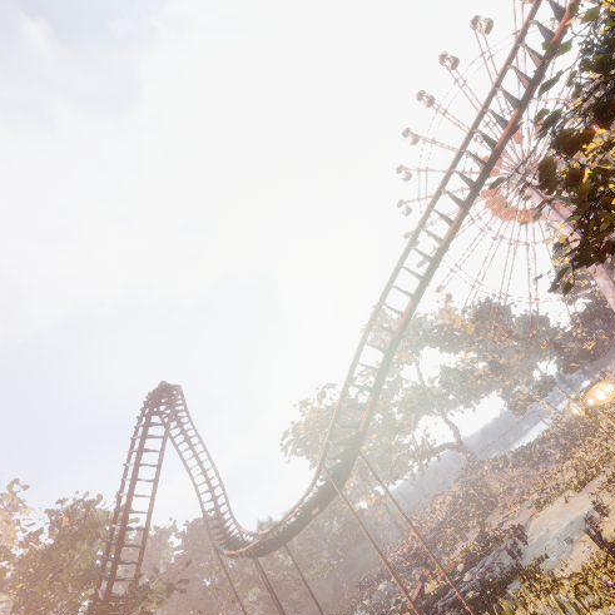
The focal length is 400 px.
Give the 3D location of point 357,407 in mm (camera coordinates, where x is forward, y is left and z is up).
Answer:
(17391, -2230, -4422)

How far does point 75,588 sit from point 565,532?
30217 mm

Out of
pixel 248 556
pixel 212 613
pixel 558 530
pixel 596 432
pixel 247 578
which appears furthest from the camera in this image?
pixel 247 578

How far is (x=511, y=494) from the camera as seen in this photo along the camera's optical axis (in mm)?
49097

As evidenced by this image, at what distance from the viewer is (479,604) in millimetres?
19925

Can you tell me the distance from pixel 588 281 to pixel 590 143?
66.1 meters

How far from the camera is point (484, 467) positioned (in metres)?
57.6

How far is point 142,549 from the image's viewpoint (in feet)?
78.2

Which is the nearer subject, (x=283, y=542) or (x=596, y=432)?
(x=283, y=542)

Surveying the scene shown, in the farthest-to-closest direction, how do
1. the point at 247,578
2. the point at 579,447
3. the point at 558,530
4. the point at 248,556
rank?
the point at 247,578, the point at 579,447, the point at 248,556, the point at 558,530

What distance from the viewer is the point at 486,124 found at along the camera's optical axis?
5341cm

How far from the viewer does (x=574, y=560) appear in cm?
1775

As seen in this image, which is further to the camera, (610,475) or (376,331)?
(376,331)

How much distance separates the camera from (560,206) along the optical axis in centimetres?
5009

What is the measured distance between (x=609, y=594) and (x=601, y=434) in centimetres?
3295

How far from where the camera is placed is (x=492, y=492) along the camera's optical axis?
2029 inches

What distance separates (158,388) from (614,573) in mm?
26729

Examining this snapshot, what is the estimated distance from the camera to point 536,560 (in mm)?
20649

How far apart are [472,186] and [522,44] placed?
5.52 meters

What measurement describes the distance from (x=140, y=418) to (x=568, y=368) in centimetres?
7806

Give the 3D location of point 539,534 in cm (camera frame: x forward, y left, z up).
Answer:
(2561, -1536, -1502)

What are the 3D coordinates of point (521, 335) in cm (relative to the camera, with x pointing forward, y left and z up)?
(7560, -4122, -540)
